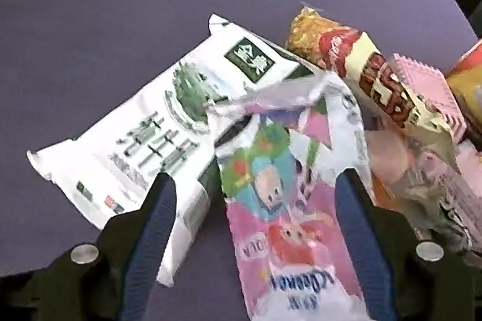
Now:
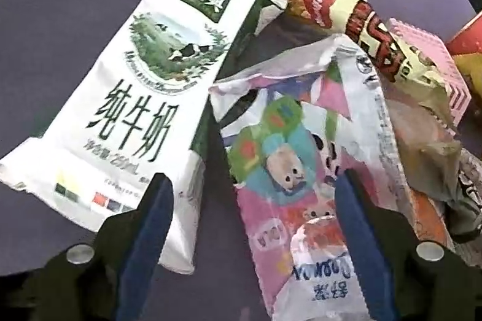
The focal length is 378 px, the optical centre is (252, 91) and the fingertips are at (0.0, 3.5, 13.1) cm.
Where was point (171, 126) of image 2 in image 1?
[187, 159]
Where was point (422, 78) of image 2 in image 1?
[429, 124]
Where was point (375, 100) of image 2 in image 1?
[355, 133]
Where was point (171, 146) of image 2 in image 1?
[182, 176]
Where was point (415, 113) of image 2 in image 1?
[401, 147]
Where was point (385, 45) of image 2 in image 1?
[396, 94]
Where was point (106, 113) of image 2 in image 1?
[135, 136]
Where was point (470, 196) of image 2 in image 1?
[452, 219]
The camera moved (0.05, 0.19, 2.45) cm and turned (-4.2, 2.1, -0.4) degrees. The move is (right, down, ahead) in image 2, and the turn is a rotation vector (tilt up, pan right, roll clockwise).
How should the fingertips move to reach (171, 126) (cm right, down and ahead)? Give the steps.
In image 1: (187, 159)
Lens distortion: small
Corrected for the turn = (187, 159) rotated by (4.2, -2.1, 0.4) degrees = (173, 131)
Parallax in y = 131 - 126 = 5 px, too small to triangulate
Depth ≈ 14.3 cm
Right of the camera = (x - centre x) × depth / focal length = (171 - 252) × 14.3 / 378 = -3.1 cm
Down from the camera = (y - centre y) × depth / focal length = (126 - 91) × 14.3 / 378 = 1.3 cm
Offset = (right, down, depth) - fingertips = (-3.1, 1.3, 14.3) - (0.0, 3.5, 13.1) = (-3.1, -2.2, 1.2) cm
Between the fingers? no
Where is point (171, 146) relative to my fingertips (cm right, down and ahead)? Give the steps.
In image 1: (182, 176)
Lens distortion: small
Corrected for the turn = (182, 176) rotated by (4.2, -2.1, 0.4) degrees = (168, 147)
Parallax in x = 168 - 171 = -3 px, too small to triangulate
Depth ≈ 13.7 cm
Right of the camera = (x - centre x) × depth / focal length = (171 - 252) × 13.7 / 378 = -2.9 cm
Down from the camera = (y - centre y) × depth / focal length = (146 - 91) × 13.7 / 378 = 2.0 cm
Offset = (right, down, depth) - fingertips = (-2.9, 2.0, 13.7) - (0.0, 3.5, 13.1) = (-2.9, -1.5, 0.6) cm
Between the fingers? maybe
